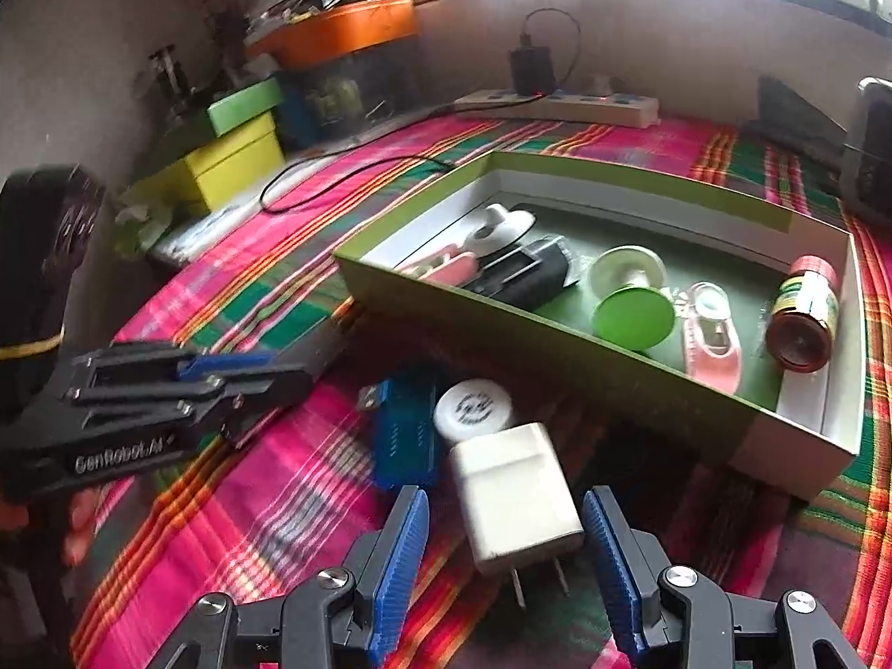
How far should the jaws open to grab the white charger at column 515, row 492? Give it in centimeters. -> 3.2
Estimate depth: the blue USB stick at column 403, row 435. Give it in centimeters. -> 14.7
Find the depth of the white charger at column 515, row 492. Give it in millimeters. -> 121
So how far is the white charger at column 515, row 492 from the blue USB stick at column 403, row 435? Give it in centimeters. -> 4.9
